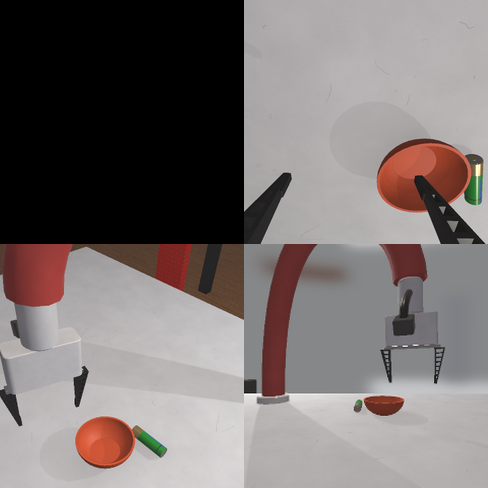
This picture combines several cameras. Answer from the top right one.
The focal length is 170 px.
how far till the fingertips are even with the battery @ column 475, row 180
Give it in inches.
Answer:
2.3in
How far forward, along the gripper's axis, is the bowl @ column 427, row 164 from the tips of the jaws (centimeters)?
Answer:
7.4cm
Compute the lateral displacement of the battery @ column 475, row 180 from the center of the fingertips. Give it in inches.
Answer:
right 5.3in
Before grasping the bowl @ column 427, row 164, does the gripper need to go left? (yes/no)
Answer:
no
